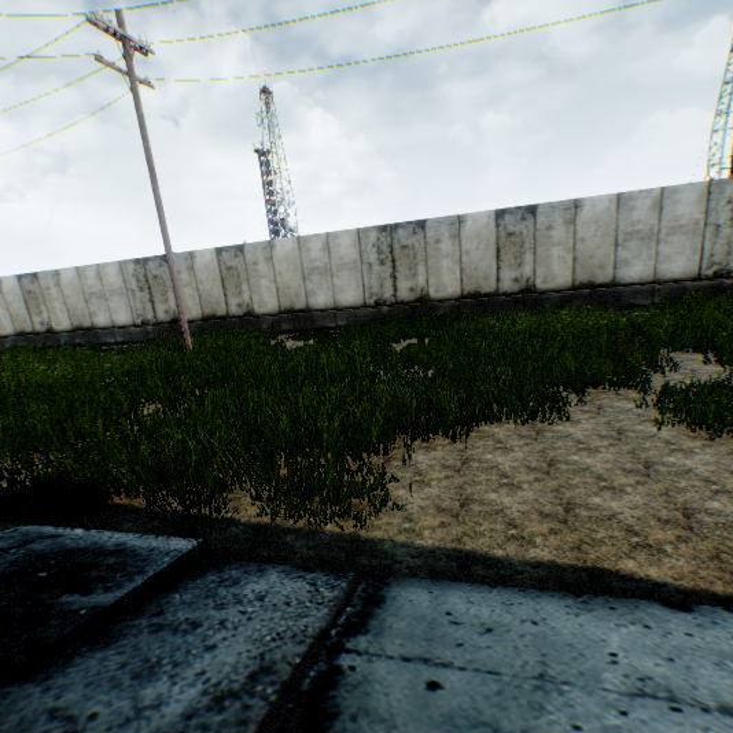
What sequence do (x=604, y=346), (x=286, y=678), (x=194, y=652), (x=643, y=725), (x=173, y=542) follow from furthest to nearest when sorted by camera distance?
(x=604, y=346) > (x=173, y=542) > (x=194, y=652) > (x=286, y=678) > (x=643, y=725)

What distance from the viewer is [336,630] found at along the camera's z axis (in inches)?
109

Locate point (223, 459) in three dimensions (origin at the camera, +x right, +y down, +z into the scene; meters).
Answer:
(-1.79, 1.15, 5.28)

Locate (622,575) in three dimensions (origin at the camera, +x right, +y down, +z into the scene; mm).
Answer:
(2009, 1658, 3490)

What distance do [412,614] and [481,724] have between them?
1.06 meters

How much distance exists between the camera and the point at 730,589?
3.29 meters

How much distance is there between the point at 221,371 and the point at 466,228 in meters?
10.1

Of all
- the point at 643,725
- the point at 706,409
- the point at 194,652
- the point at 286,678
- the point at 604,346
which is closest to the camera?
the point at 643,725

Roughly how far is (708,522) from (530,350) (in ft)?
18.5

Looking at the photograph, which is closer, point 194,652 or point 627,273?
point 194,652

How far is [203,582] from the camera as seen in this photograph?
3.50 meters

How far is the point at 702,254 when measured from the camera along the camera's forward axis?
1490 centimetres

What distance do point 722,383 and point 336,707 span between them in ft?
25.5

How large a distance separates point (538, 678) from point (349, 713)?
104 centimetres

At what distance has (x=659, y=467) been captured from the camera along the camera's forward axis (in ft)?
16.8

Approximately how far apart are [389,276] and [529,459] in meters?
12.4

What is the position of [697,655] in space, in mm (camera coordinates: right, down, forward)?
(1898, 1665, 2539)

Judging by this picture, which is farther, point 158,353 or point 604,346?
point 158,353

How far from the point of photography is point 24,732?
1834mm

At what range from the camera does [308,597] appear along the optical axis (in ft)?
10.6

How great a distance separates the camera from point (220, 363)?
1224 centimetres

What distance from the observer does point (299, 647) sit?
8.41 ft

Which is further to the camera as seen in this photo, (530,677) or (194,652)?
(194,652)
